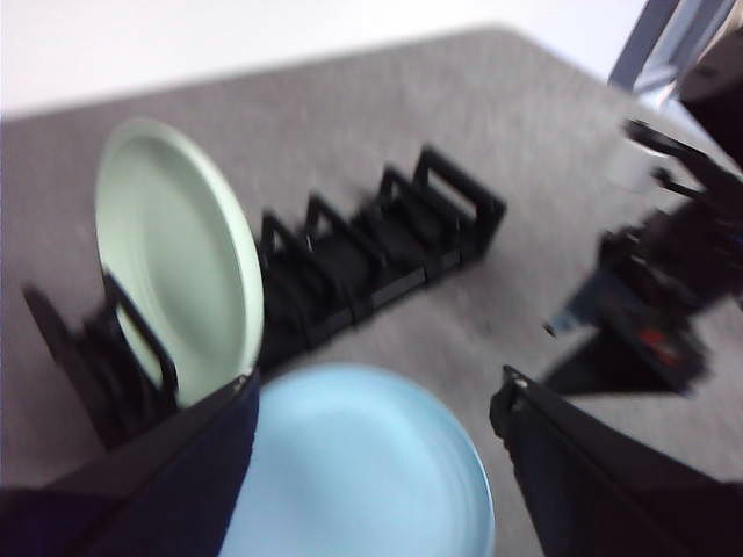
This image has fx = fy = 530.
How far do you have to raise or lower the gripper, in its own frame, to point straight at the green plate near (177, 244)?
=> 1.6 inches down
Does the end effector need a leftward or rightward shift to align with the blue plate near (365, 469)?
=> left
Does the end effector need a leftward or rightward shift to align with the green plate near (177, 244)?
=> left
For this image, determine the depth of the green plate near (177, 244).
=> 15.4 inches
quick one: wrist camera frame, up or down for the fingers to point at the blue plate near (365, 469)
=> down
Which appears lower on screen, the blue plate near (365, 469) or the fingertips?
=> the blue plate near (365, 469)
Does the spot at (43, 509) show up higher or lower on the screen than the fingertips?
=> lower
